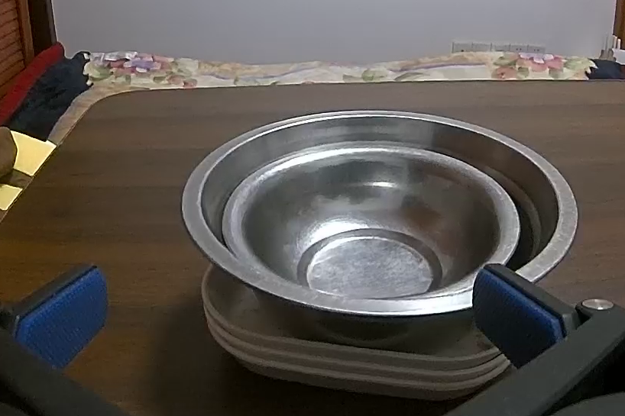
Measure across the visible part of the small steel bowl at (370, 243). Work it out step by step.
True size ≈ 13.6 cm
Opposite edges: (222, 218), (519, 223)
Size in pixels = √((519 - 222)² + (223 - 218)²) = 297 px
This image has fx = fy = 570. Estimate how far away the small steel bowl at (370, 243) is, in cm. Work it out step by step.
Depth = focal length · true size / size in pixels = 570 · 13.6 / 297 = 26.1 cm
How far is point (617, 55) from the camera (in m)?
2.02
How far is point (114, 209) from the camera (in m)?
0.39
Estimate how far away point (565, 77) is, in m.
1.41
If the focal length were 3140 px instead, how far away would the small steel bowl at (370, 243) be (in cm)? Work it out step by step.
Depth = focal length · true size / size in pixels = 3140 · 13.6 / 297 = 143.8 cm
